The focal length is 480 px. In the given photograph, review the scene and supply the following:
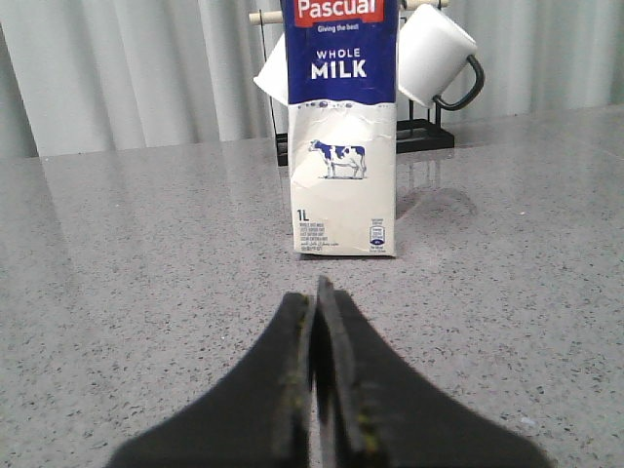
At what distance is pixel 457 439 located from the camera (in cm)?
6.0

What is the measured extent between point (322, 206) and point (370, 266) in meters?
0.054

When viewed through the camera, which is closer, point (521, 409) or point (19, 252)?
point (521, 409)

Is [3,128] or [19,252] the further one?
[3,128]

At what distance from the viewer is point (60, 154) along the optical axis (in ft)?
2.513

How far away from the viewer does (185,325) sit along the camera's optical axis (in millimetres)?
287

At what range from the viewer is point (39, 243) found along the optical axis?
42.8 cm

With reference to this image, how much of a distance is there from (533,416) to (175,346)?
0.182 metres

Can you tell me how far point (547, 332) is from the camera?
0.822ft

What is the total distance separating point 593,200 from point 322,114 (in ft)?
0.845

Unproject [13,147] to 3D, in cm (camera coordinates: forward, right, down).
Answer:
(76.6, -47.6, -10.3)

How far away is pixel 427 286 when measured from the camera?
11.97 inches

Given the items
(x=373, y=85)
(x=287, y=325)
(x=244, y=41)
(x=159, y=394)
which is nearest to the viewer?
(x=287, y=325)

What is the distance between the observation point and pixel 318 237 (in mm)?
343

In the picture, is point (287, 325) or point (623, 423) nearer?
point (287, 325)

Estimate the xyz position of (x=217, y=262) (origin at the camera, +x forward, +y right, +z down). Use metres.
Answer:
(0.361, -0.072, 0.038)

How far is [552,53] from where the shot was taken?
76.2 cm

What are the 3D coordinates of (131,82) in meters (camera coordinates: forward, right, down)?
(0.729, -0.275, -0.197)

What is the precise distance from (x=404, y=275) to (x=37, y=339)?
0.751 ft

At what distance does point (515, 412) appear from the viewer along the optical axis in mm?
204

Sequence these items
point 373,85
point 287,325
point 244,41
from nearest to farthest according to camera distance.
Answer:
point 287,325 < point 373,85 < point 244,41

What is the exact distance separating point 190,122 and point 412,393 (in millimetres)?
744

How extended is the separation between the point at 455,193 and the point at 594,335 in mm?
224
